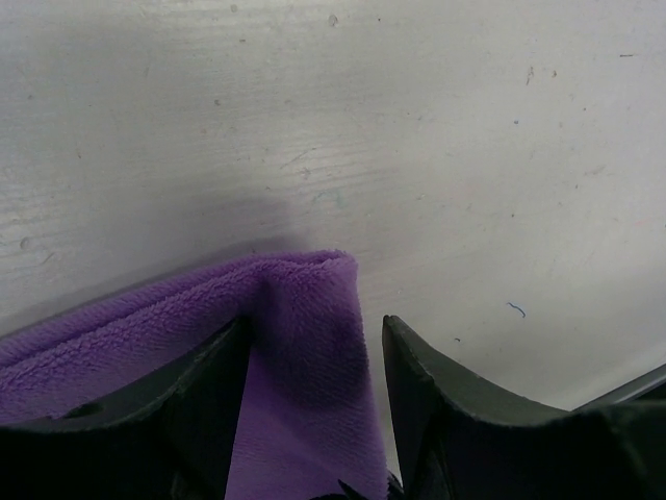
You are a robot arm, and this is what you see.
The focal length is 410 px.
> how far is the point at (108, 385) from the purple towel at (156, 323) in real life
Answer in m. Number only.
0.030
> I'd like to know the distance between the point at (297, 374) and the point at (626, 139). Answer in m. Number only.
0.222
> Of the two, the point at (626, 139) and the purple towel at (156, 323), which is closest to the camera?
purple towel at (156, 323)
